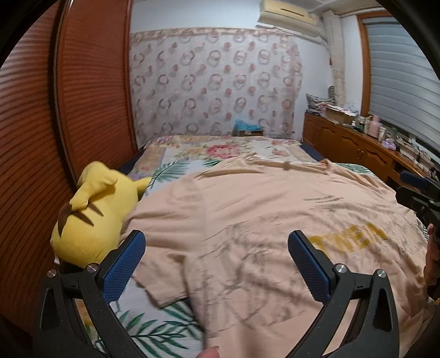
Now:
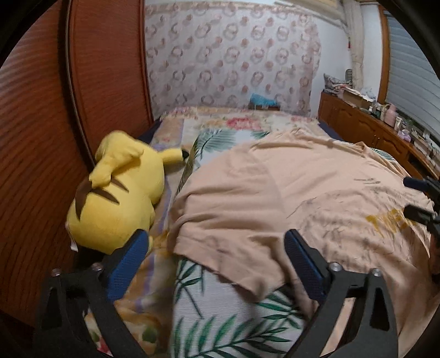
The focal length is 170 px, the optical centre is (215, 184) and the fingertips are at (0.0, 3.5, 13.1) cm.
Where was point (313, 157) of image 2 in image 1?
[262, 180]
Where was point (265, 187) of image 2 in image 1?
[195, 213]
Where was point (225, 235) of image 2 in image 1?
[148, 251]
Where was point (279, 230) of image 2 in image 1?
[192, 250]
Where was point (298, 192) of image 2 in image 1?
[228, 216]
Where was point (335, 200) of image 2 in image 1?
[271, 223]
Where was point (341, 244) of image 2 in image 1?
[264, 266]
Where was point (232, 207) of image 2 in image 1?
[161, 229]
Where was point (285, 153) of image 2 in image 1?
[231, 180]
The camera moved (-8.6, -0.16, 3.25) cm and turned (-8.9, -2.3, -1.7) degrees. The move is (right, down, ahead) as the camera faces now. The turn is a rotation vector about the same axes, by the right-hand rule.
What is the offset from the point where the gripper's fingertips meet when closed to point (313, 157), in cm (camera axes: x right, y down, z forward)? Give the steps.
In image 1: (262, 180)
Lens distortion: too large to triangulate
Estimated depth: about 28.1 cm
Right of the camera: about 18.6 cm
Down from the camera: about -5.1 cm
From the fingertips = (right, down, depth) - fingertips = (18.6, -5.1, 28.1) - (0.0, 3.5, 13.1) = (18.6, -8.6, 15.0) cm
Between the fingers? no
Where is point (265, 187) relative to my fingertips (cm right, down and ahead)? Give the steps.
In image 1: (195, 213)
Lens distortion: small
Without the rotation = (195, 213) rotated by (8.9, 2.3, 1.7) degrees = (202, 186)
Disparity in x = 202 - 265 = -63 px
Pixels from centre = 202 - 215 = -13 px
Depth = (focal length * move right - pixels from centre * move ahead) / disparity = (170 * (-8.6) - (-13) * 3.25) / (-63) = (-1462 - (-42.25)) / (-63) = -1419.75 / (-63) = 22.5 cm
Right of the camera: about 6.8 cm
Down from the camera: about 0.5 cm
From the fingertips = (right, down, depth) - fingertips = (6.8, 0.5, 22.5) - (0.0, 3.5, 13.1) = (6.8, -3.0, 9.4) cm
Between the fingers? no
